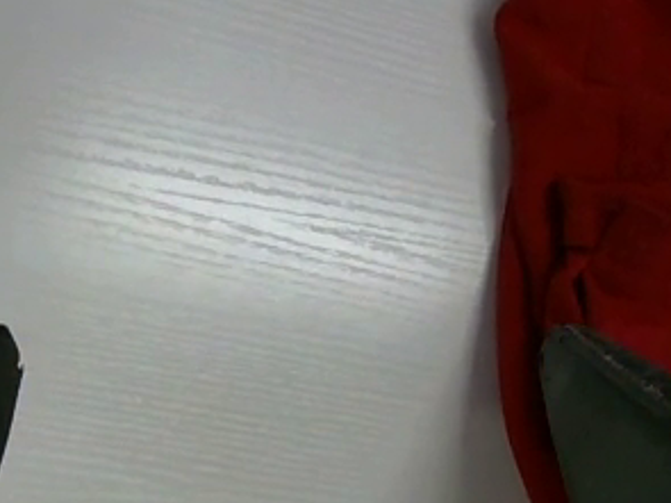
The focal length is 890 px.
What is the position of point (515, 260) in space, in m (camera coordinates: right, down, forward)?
(0.076, 0.004, 0.378)

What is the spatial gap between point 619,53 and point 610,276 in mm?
100

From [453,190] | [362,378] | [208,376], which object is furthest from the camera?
[453,190]

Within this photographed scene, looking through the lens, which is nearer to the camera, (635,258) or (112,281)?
(112,281)

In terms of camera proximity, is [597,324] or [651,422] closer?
[651,422]

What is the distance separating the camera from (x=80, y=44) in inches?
12.42

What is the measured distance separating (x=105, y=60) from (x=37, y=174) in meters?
0.049

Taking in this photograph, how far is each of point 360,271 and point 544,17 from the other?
13.8 centimetres

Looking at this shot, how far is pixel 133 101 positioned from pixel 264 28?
0.204 feet

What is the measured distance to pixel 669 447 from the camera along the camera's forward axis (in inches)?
3.94

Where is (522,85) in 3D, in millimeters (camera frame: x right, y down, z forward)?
(79, -70, 379)

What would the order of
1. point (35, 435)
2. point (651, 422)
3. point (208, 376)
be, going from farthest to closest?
point (208, 376)
point (35, 435)
point (651, 422)

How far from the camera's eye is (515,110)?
0.379m

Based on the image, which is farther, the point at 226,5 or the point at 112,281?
the point at 226,5

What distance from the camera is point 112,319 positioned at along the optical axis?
1.017 ft

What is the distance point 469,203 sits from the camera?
38.0cm

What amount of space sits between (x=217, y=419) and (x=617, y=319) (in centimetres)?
17.0

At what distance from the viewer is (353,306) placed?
35.1 centimetres

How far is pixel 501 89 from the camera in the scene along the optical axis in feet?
1.291

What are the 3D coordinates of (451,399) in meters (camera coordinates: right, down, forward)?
(0.047, 0.060, 0.365)

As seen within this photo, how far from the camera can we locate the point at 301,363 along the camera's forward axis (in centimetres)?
33.9

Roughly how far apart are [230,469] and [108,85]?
0.479 feet

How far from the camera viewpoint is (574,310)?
366 millimetres
